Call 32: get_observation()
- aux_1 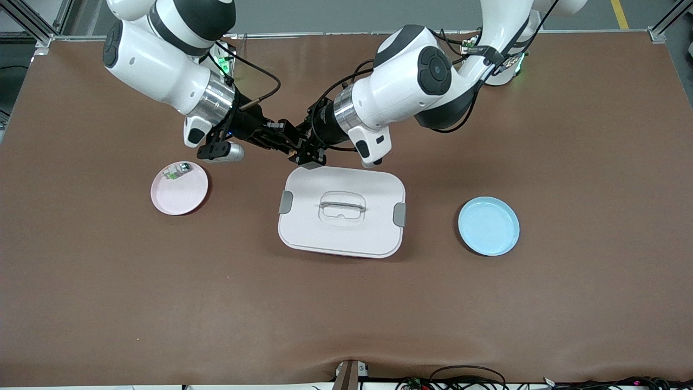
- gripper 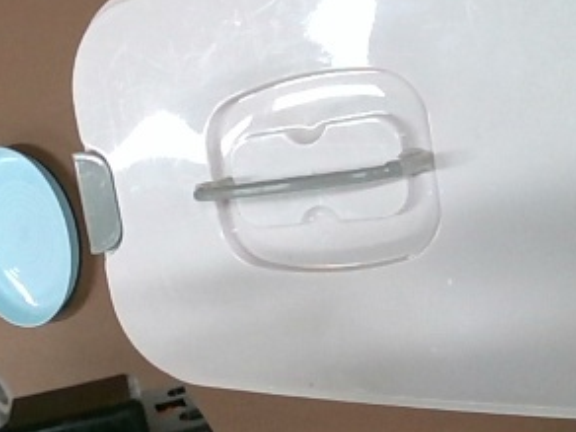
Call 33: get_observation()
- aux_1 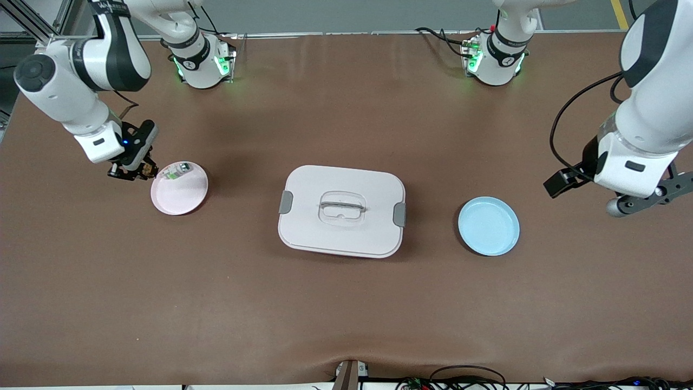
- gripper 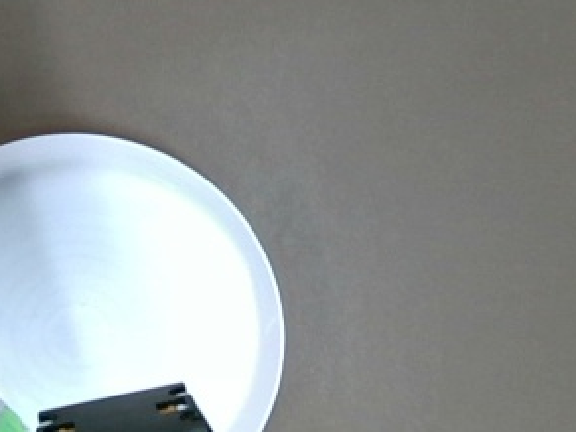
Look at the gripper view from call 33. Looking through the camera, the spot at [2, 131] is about 0.326 m away.
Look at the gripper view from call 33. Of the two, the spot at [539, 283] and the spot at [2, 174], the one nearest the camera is the spot at [2, 174].
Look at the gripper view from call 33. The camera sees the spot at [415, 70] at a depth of 0.365 m.
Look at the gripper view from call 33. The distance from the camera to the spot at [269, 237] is 0.357 m.
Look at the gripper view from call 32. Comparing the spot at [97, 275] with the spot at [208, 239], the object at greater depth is the spot at [97, 275].
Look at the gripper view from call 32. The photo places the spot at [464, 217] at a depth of 0.353 m.
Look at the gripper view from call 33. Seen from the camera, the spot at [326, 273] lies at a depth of 0.365 m.
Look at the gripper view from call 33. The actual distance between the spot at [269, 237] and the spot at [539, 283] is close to 0.135 m.
